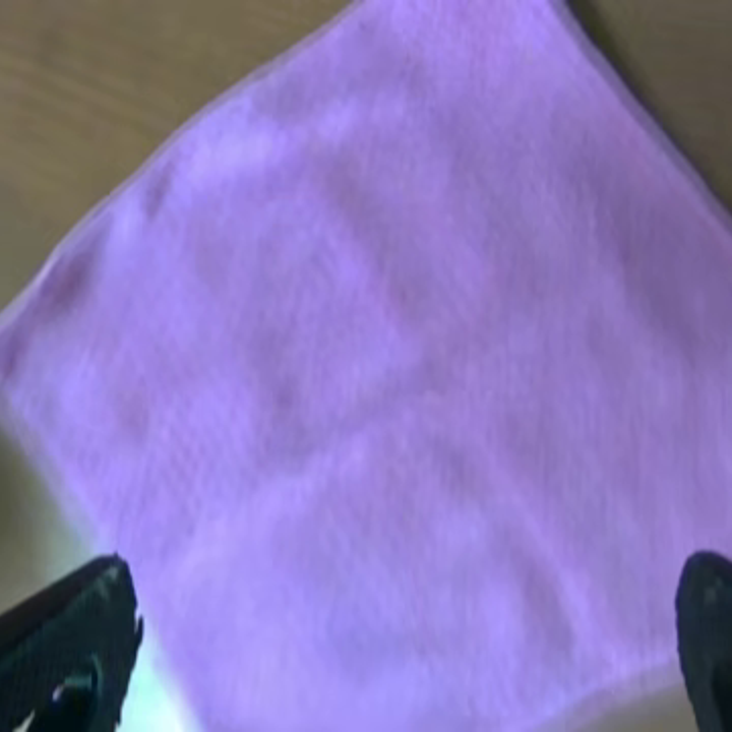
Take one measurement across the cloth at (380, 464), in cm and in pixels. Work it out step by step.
Real size: about 30.6 cm
Edge pixels: (148, 627), (729, 222)
Size in the image = sqrt((729 - 148)^2 + (627 - 222)^2) = 708 px
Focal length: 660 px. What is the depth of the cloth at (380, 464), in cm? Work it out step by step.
Depth = focal length * real size / size in the image = 660 * 30.6 / 708 = 28.5 cm
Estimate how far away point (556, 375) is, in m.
0.272
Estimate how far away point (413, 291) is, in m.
0.283
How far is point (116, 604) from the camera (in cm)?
8.9
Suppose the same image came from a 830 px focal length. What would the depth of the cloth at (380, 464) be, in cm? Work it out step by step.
Depth = focal length * real size / size in the image = 830 * 30.6 / 708 = 35.9 cm
